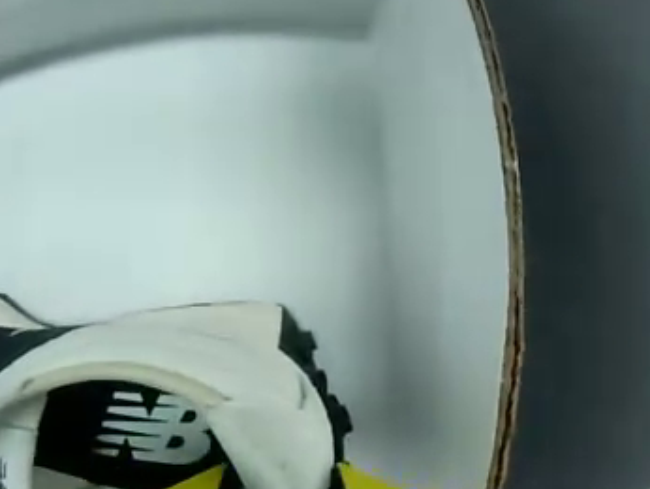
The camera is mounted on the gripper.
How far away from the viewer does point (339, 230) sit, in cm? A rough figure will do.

19 cm.

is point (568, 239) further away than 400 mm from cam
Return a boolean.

False

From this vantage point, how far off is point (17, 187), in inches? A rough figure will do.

7 in.

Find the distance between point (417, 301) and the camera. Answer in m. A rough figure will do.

0.17 m.

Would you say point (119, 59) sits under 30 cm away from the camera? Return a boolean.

True

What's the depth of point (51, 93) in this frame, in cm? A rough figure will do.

18 cm.

